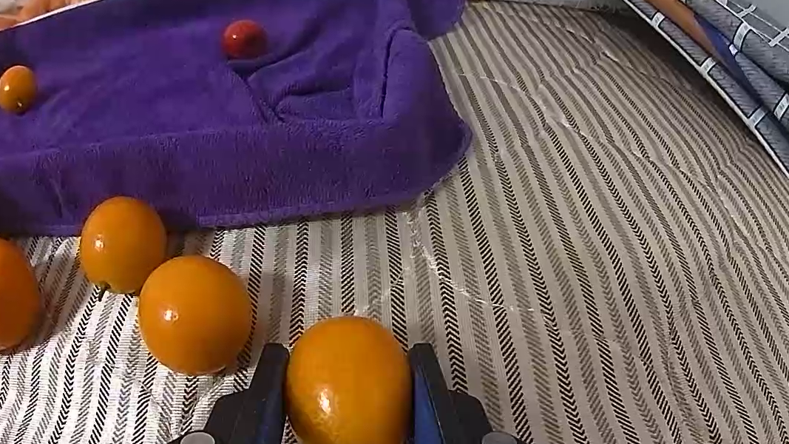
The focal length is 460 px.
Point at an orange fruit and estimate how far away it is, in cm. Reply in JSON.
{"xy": [193, 304], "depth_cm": 11.5}
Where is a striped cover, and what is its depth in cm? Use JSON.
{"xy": [617, 270], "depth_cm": 14.1}
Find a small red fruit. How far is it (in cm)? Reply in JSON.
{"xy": [242, 40], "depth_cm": 22.8}
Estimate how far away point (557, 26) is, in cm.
27.5
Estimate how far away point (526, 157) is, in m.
0.18
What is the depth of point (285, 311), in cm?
14.1
